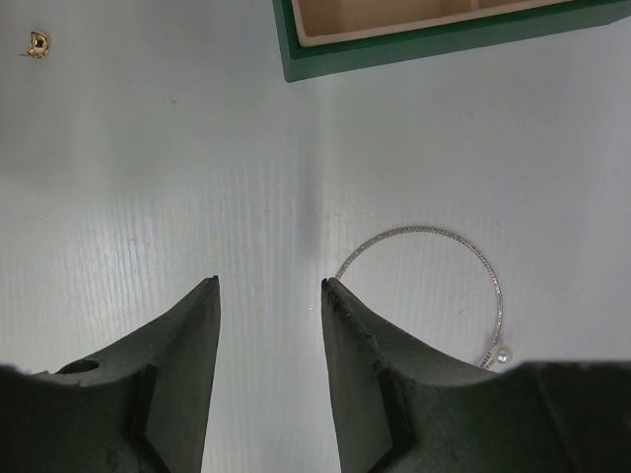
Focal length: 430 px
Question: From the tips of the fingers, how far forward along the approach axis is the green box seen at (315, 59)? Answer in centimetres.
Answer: 8.4 centimetres.

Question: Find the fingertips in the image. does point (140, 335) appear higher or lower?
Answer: Lower.

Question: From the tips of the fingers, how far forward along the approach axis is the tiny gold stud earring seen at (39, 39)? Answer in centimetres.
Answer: 13.2 centimetres.

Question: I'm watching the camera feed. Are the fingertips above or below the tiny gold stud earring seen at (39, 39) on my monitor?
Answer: Below.

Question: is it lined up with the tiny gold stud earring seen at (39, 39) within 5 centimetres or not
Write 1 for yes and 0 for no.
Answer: 0

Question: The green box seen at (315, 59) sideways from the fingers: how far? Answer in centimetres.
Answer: 1.8 centimetres to the right.

